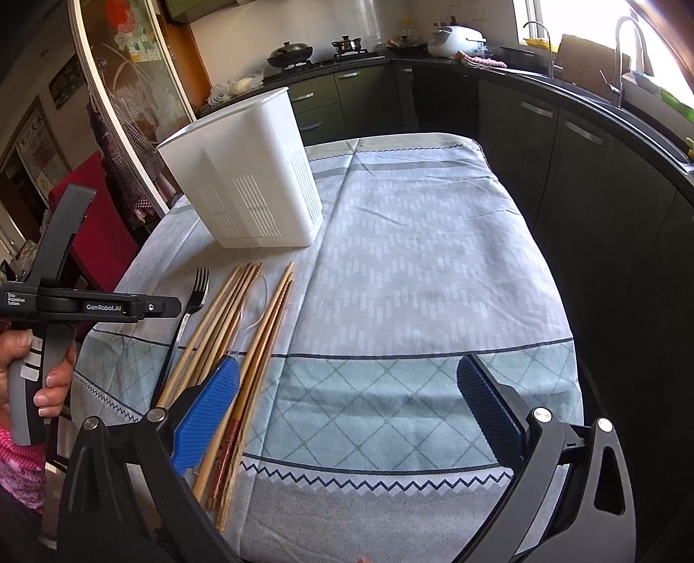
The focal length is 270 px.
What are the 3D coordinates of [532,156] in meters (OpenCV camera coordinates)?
(0.601, -0.416, 0.622)

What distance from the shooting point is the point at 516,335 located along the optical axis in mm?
169

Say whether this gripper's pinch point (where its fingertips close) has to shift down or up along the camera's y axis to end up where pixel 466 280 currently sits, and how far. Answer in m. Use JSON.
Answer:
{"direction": "up", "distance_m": 0.041}

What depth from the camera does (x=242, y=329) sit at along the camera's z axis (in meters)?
0.23

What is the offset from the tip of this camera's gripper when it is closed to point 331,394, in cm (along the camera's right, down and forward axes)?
(-1.0, 3.9, 4.6)

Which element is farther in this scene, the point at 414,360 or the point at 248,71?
the point at 248,71

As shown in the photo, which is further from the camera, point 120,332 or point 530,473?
point 120,332

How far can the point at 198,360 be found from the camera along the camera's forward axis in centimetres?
21.4

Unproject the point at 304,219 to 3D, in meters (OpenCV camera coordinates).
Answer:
(-0.039, -0.064, 0.251)

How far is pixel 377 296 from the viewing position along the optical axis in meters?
0.22

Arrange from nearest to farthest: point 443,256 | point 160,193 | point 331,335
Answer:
point 331,335 → point 443,256 → point 160,193

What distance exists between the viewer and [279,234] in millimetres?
266

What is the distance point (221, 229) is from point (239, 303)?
0.10m

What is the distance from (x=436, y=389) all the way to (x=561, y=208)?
78.9cm

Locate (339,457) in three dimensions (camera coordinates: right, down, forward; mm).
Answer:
(-3, 110, 146)

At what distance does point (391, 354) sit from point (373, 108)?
5.896 ft

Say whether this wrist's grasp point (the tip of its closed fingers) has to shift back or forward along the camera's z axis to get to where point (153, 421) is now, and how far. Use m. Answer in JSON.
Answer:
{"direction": "back", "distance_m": 0.070}

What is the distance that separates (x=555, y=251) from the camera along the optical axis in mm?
671

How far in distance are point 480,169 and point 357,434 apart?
0.35 metres

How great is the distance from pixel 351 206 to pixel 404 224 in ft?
0.23

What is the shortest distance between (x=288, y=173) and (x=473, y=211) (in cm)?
19.7

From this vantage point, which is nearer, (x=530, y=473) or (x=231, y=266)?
(x=530, y=473)

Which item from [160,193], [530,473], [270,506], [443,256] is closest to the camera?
[530,473]

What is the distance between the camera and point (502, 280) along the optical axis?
0.20m

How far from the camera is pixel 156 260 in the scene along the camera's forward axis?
0.35 m

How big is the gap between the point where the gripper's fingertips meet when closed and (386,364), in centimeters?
6.3

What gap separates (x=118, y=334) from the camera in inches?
10.52
